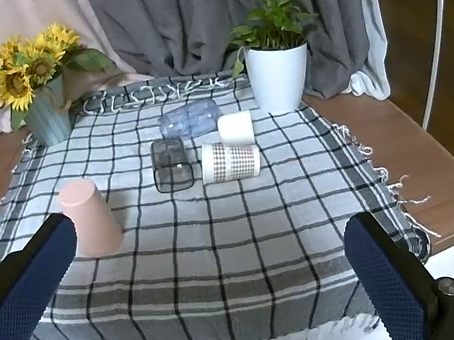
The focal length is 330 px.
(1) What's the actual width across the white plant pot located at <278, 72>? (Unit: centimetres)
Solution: Approximately 11.8 cm
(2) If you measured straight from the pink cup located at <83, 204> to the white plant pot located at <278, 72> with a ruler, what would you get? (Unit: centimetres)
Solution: Approximately 45.6 cm
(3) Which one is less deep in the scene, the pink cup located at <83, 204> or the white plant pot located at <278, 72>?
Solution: The pink cup
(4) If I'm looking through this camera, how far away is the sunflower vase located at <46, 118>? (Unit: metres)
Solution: Approximately 0.709 m
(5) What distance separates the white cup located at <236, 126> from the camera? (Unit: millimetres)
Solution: Approximately 613 mm
